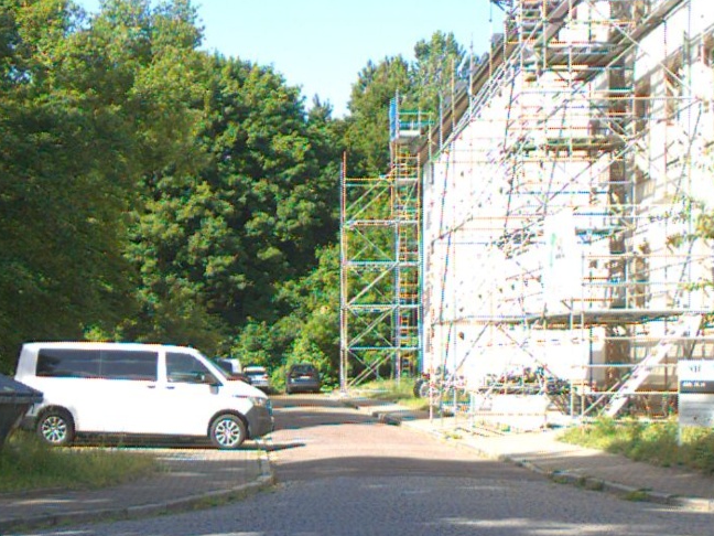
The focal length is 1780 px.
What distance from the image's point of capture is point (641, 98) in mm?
43831

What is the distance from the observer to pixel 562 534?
16.2 metres

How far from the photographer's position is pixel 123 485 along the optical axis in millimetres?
22805

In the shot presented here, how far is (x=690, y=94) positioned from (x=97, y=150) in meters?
19.9

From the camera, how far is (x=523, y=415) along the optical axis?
129ft

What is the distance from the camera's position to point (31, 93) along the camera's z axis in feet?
206

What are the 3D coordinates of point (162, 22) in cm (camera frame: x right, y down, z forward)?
(-697, -835, 6377)

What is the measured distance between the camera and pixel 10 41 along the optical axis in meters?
60.3

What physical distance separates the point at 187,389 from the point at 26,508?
15.3 m

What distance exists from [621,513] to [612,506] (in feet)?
2.81

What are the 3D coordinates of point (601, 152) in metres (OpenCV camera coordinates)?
(5.95, -2.67, 44.85)

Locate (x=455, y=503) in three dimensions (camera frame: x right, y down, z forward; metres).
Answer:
(1.09, 2.50, 19.96)

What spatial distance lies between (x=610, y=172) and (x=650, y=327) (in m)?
5.83

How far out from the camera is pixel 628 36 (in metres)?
41.4

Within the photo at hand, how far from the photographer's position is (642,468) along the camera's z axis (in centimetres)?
2639

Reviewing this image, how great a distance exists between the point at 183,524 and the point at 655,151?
26550mm

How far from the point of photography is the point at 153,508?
20090 millimetres
